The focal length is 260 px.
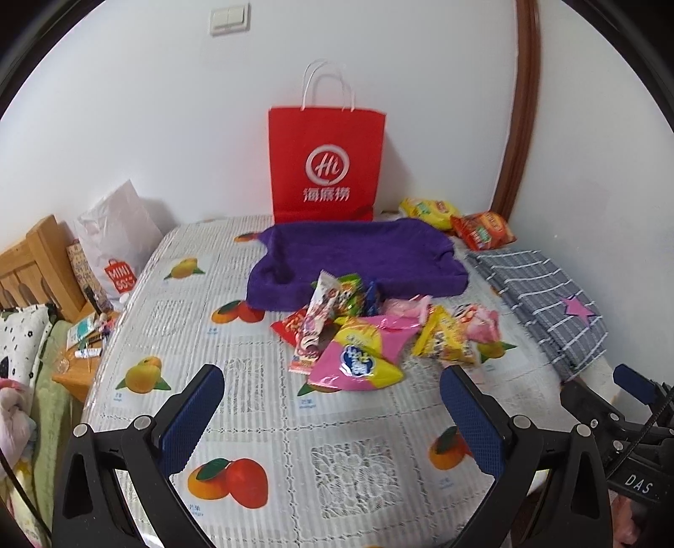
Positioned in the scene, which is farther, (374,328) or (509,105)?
(509,105)

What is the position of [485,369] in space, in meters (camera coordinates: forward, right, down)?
(0.296, 0.206, 0.103)

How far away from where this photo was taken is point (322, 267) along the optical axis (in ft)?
1.494

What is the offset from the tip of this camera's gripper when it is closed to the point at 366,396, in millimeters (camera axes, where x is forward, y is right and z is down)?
(143, 38, 81)

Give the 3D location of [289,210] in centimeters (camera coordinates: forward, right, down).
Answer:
(53.0, -9.3, -17.8)

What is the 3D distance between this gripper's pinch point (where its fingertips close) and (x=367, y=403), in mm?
165

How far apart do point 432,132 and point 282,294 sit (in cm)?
56.9

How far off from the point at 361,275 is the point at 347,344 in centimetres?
19.2

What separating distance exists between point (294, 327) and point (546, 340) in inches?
15.88

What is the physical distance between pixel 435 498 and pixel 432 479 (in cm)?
2.2

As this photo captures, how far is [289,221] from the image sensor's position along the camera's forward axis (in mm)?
547

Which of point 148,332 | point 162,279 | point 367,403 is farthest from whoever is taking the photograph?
point 162,279

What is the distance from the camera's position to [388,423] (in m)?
0.247

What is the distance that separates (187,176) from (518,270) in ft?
2.630

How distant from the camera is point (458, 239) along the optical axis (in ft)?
1.932

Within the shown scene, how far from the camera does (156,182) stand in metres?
0.506

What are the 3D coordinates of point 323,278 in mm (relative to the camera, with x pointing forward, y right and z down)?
(311, -11, -18)

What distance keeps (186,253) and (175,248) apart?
0.168 ft

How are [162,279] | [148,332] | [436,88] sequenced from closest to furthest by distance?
1. [148,332]
2. [162,279]
3. [436,88]

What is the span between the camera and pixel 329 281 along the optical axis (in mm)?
316

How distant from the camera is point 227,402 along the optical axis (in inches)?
10.03

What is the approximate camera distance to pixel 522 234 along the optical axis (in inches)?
25.28

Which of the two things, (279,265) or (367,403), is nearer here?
(367,403)

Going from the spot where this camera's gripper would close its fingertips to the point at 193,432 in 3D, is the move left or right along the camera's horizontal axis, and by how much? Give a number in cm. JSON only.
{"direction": "left", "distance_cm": 5.0}

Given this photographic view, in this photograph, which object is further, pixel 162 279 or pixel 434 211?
pixel 434 211

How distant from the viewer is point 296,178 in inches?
18.89

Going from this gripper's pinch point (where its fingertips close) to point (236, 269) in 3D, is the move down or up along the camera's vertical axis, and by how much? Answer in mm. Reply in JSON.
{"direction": "up", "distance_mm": 78}
